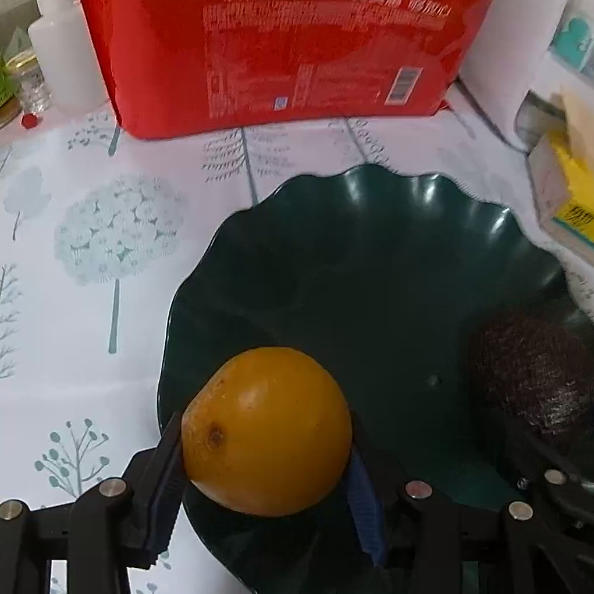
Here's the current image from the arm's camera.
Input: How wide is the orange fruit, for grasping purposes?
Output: 4.7 centimeters
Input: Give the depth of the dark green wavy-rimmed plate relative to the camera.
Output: 17.8 centimeters
